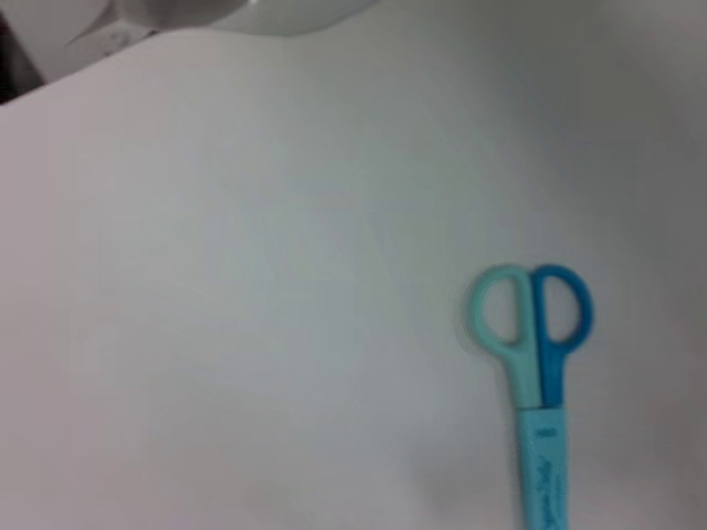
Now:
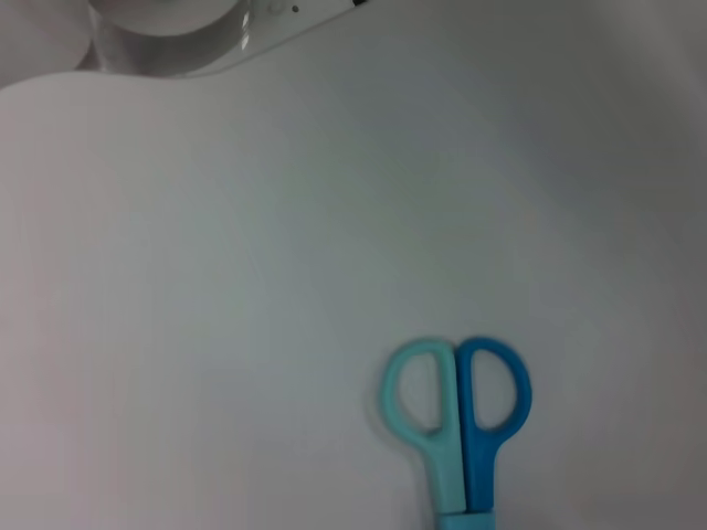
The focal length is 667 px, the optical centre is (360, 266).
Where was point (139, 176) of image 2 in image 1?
[268, 123]
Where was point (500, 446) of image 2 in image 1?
[569, 357]
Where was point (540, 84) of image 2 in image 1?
[601, 45]
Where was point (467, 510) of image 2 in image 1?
[543, 406]
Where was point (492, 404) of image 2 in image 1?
[560, 322]
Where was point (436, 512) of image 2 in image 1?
[516, 408]
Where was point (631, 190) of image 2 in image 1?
[676, 140]
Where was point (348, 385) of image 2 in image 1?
[443, 305]
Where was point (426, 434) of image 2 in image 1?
[508, 345]
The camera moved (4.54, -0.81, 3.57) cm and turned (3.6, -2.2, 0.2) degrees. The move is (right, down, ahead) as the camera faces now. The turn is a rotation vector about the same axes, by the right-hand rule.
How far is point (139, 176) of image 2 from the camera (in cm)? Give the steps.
Match in image 1: (268, 123)
Lens distortion: small
With the camera's turn undone = (268, 123) rotated by (-3.6, 2.2, -0.2) degrees = (294, 167)
Parallax in x = 294 - 139 = 155 px
Pixels from centre = 294 - 360 = -66 px
Depth = (focal length × move right - pixels from centre × move ahead) / parallax = (667 × 4.54 - (-66) × 3.57) / 155 = (3028.18 - (-235.62)) / 155 = 3263.8 / 155 = 21.1 cm
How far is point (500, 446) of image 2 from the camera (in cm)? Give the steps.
Match in image 1: (569, 357)
Lens distortion: small
With the camera's turn undone = (569, 357) rotated by (-3.6, 2.2, -0.2) degrees = (600, 401)
Parallax in x = 600 - 500 = 100 px
Pixels from centre = 600 - 360 = 240 px
Depth = (focal length × move right - pixels from centre × move ahead) / parallax = (667 × 4.54 - 240 × 3.57) / 100 = (3028.18 - 856.8) / 100 = 2171.38 / 100 = 21.7 cm
